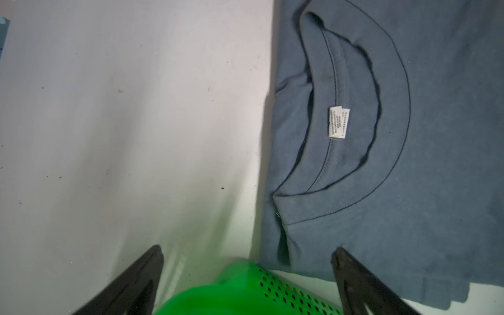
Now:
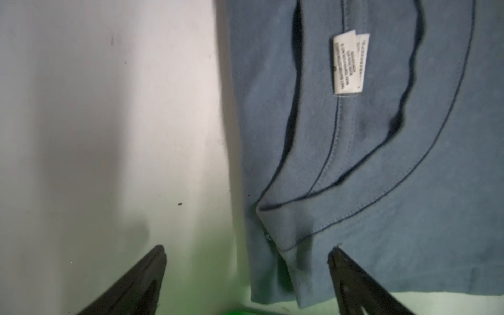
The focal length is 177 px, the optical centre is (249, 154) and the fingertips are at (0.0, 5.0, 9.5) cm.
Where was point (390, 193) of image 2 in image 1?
[358, 203]
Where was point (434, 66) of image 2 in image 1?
[388, 132]
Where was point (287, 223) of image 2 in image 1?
[290, 207]
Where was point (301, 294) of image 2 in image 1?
[293, 259]
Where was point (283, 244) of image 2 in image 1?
[286, 220]
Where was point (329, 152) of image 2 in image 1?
[321, 168]
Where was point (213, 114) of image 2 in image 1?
[255, 136]
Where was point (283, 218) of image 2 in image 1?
[288, 204]
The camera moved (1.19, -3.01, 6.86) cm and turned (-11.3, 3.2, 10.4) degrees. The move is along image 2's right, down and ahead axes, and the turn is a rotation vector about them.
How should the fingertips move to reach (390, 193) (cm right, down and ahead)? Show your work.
Match in image 1: (358, 203)
Lens distortion: small
Without the rotation = (358, 203) rotated by (11.3, -3.2, -10.4) degrees = (346, 148)
Parallax in y = 148 - 193 = -45 px
Pixels from centre = 148 - 154 = -6 px
Depth = (focal length * move down - pixels from centre * move ahead) / parallax = (177 * (-3.01) - (-6) * 6.86) / (-45) = (-532.77 - (-41.16)) / (-45) = -491.61 / (-45) = 10.9 cm
Right of the camera = (x - centre x) * depth / focal length = (390 - 249) * 10.9 / 177 = 8.7 cm
Down from the camera = (y - centre y) * depth / focal length = (193 - 154) * 10.9 / 177 = 2.4 cm
From the fingertips = (right, down, depth) - fingertips = (8.7, 2.4, 10.9) - (0.0, 5.0, 9.5) = (8.7, -2.6, 1.4) cm
Is that point where the fingertips would close? no
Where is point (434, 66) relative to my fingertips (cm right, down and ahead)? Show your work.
Match in image 1: (388, 132)
Lens distortion: small
Without the rotation = (388, 132) rotated by (11.3, -3.2, -10.4) degrees = (371, 72)
Parallax in x = 371 - 434 = -63 px
Pixels from centre = 371 - 249 = 122 px
Depth = (focal length * move right - pixels from centre * move ahead) / parallax = (177 * 1.19 - 122 * 6.86) / (-63) = (210.63 - 836.92) / (-63) = -626.29 / (-63) = 9.9 cm
Right of the camera ≈ 10.4 cm
Down from the camera ≈ -4.7 cm
From the fingertips = (right, down, depth) - fingertips = (10.4, -4.7, 9.9) - (0.0, 5.0, 9.5) = (10.4, -9.7, 0.4) cm
Is that point where the fingertips would close? no
